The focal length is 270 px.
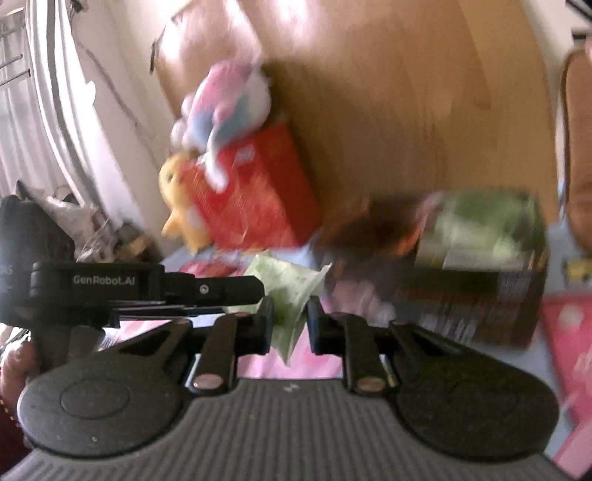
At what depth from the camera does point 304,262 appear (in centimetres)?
40.3

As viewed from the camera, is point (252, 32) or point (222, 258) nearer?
point (252, 32)

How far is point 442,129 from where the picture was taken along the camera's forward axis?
31.5 centimetres

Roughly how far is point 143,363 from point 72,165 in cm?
118.5

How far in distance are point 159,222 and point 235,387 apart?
0.791m

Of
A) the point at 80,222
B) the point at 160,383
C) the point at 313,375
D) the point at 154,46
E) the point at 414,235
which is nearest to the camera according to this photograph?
the point at 160,383

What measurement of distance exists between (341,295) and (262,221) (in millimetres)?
240

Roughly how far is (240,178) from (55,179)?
1.730m

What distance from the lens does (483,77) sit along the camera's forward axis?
0.235 meters

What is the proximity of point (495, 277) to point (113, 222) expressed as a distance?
108.0 centimetres

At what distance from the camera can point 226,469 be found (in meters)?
0.032

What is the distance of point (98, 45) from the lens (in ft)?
1.724

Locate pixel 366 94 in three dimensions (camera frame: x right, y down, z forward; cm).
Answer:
(11.2, -20.5, 34.9)

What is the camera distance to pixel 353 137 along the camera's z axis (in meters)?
0.403

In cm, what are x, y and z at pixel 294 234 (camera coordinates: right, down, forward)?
(0.9, -0.6, 44.7)

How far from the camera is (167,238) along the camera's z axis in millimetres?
763

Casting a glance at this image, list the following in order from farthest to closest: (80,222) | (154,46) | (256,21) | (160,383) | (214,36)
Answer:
(80,222)
(154,46)
(214,36)
(256,21)
(160,383)

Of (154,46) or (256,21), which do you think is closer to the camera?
(256,21)

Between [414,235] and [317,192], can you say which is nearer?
[414,235]

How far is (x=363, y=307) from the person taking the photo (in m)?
0.235

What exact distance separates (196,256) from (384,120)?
1.510ft

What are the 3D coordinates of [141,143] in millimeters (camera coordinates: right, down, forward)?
(-427, -272, 686)

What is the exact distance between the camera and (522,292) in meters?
0.128
